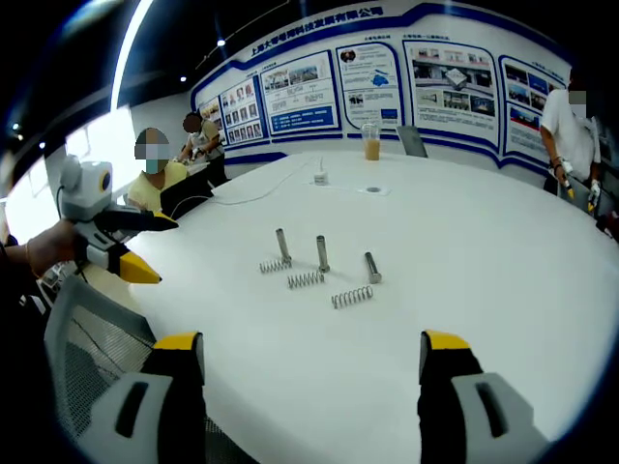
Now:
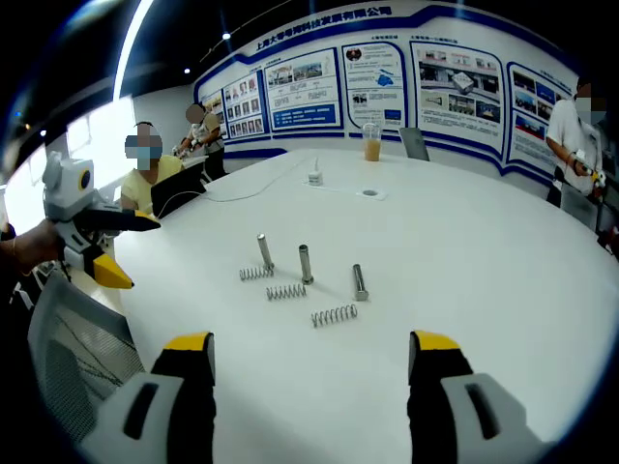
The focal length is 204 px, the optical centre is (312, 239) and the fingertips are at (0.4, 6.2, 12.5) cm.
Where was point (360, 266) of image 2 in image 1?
[371, 254]
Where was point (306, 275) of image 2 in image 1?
[322, 263]
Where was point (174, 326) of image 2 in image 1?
[197, 318]
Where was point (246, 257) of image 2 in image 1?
[264, 251]
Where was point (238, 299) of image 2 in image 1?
[259, 289]
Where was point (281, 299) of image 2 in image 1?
[301, 286]
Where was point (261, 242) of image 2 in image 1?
[279, 233]
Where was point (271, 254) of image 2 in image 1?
[288, 247]
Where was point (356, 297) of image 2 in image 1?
[370, 280]
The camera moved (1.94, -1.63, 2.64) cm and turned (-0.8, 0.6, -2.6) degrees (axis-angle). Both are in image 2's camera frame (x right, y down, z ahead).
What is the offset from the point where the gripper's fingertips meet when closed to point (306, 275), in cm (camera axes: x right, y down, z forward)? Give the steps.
In image 1: (322, 263)
Lens distortion: small
Without the rotation = (322, 263) rotated by (0.8, -0.6, 2.6) degrees = (319, 260)
Parallax in y = 260 - 275 = -15 px
Pixels from centre = 260 - 239 = 21 px
Depth = (focal length * move down - pixels from centre * move ahead) / parallax = (204 * (-1.63) - 21 * 2.64) / (-15) = (-332.52 - 55.44) / (-15) = -387.96 / (-15) = 25.9 cm
Right of the camera = (x - centre x) * depth / focal length = (306 - 312) * 25.9 / 204 = -0.8 cm
Down from the camera = (y - centre y) * depth / focal length = (275 - 239) * 25.9 / 204 = 4.6 cm
Offset = (right, down, depth) - fingertips = (-0.8, 4.6, 25.9) - (0.4, 6.2, 12.5) = (-1.2, -1.6, 13.4) cm
Between the fingers? no
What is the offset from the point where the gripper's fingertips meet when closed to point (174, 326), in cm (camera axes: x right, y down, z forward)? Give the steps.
In image 1: (197, 318)
Lens distortion: too large to triangulate
Estimated depth ≈ 21.6 cm
Right of the camera ≈ -19.2 cm
Down from the camera ≈ 12.1 cm
Offset = (right, down, depth) - fingertips = (-19.2, 12.1, 21.6) - (0.4, 6.2, 12.5) = (-19.6, 5.9, 9.1) cm
Between the fingers? no
